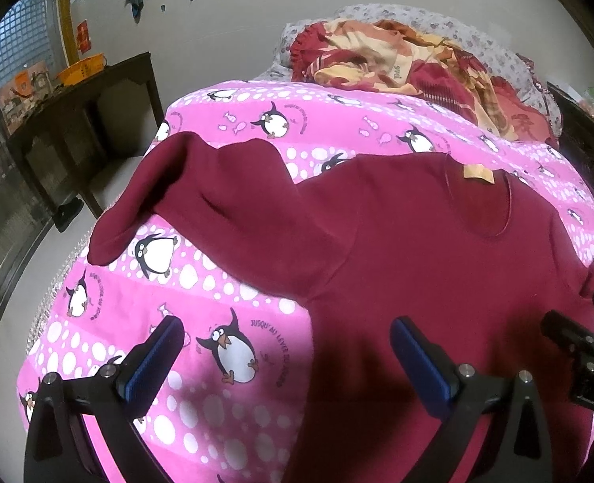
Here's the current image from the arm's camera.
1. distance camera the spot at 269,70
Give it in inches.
approx. 32.7 inches
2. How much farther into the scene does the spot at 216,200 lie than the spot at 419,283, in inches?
approx. 1.4 inches
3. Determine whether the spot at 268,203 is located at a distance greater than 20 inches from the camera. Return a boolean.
false
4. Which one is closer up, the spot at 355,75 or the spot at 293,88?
the spot at 293,88
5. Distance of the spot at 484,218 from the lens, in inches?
approx. 8.7 inches
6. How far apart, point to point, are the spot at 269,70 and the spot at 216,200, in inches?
approx. 35.7 inches
